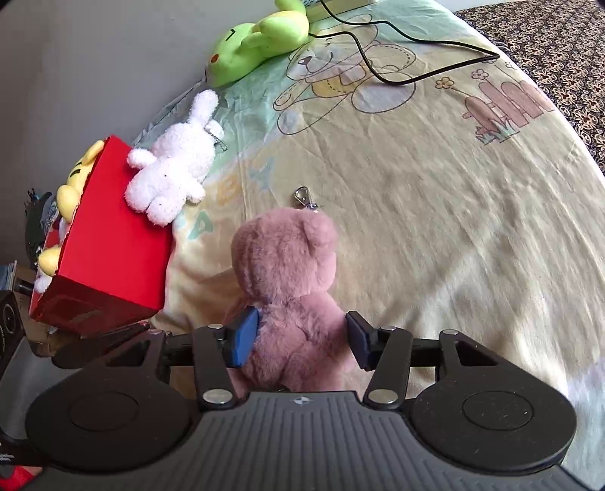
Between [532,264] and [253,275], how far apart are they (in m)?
0.15

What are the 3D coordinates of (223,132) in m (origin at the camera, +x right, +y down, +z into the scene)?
(-0.105, -0.150, 0.344)

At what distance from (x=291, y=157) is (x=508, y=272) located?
0.685ft

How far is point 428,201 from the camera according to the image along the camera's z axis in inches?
6.69

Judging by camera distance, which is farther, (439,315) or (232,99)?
(232,99)

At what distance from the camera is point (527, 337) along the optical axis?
0.11 meters

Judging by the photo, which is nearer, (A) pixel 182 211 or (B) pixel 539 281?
(B) pixel 539 281

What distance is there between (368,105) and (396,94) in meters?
0.03

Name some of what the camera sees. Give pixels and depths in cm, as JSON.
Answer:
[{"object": "pink teddy bear", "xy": [287, 257], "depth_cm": 13.2}, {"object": "white plush bunny", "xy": [170, 177], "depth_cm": 27.7}, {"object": "green plush", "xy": [257, 41], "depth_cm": 32.8}, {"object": "red box", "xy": [113, 257], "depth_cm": 24.0}]

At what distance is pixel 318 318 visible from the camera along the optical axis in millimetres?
129

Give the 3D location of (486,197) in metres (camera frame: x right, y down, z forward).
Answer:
(0.116, -0.030, 0.148)

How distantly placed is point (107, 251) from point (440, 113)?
330mm

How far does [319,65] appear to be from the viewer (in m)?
0.31

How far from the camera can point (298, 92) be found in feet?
1.00

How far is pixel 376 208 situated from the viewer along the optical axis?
19.0 cm

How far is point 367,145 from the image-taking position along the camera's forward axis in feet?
0.71

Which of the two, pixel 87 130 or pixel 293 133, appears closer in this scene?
pixel 293 133

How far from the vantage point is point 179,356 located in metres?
0.09
